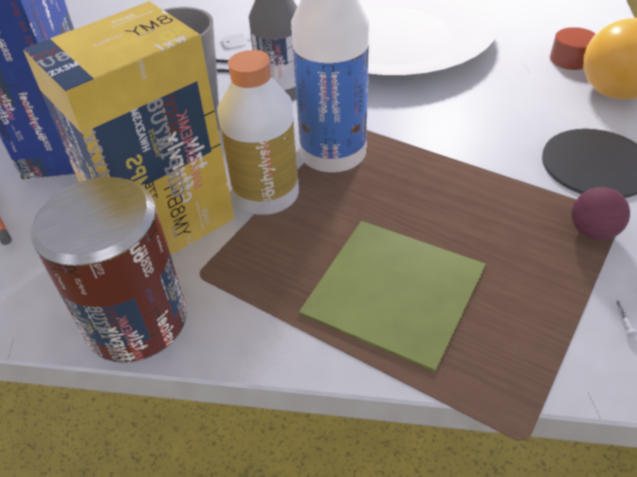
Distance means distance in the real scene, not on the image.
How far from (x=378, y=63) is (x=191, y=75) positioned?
1.010ft

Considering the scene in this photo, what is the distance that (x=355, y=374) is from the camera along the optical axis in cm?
40.6

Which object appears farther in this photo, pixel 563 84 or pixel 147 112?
pixel 563 84

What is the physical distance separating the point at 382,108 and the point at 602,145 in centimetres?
20.1

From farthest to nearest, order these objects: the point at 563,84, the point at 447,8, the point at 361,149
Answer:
the point at 447,8 → the point at 563,84 → the point at 361,149

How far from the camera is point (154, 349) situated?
0.411m

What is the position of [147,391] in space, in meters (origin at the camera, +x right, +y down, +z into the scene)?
(-0.120, 0.107, 0.425)

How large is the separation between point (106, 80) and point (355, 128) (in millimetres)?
222

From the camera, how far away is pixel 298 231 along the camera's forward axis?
49.7 cm

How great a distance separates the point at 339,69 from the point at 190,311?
0.706ft

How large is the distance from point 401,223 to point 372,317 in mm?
99

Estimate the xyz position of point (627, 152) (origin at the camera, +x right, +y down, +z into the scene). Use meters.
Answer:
(0.267, -0.074, 0.544)

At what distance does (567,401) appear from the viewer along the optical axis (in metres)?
0.389

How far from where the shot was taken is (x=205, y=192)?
470 mm

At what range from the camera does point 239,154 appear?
469mm

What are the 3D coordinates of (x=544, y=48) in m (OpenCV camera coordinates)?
(0.244, -0.205, 0.674)

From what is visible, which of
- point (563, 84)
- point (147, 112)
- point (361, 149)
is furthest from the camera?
point (563, 84)

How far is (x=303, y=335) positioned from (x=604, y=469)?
81.5cm

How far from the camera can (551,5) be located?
0.741m

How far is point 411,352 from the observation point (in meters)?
0.412

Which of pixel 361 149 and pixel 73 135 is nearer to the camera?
pixel 73 135

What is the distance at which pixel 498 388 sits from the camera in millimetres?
395
